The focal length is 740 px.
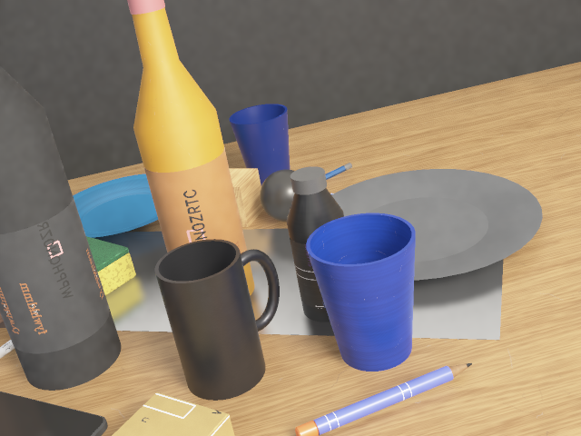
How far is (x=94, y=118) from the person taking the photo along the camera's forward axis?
1.180m

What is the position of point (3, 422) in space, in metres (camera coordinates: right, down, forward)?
(-0.235, 0.167, 0.608)

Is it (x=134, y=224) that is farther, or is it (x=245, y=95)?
(x=245, y=95)

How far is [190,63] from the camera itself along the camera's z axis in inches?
46.30

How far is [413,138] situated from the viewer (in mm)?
1041

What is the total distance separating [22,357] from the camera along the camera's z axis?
64.6cm

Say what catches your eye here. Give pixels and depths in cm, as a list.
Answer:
- marker (379, 401): 55.2 cm
- mug (216, 315): 56.7 cm
- cup (368, 289): 55.3 cm
- bottle (181, 143): 64.4 cm

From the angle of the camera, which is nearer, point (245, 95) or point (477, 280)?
point (477, 280)

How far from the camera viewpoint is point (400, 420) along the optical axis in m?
0.545

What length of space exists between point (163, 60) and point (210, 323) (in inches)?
9.06

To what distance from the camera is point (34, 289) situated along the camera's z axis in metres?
0.605

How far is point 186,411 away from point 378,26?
833 millimetres

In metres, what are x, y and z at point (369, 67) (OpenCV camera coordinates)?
(0.131, -0.251, 1.239)

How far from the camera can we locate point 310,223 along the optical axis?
63.2cm

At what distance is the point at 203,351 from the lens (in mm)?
580

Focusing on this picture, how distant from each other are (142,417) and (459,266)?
1.048ft

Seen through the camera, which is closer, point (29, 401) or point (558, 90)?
point (29, 401)

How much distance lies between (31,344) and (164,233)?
6.06 inches
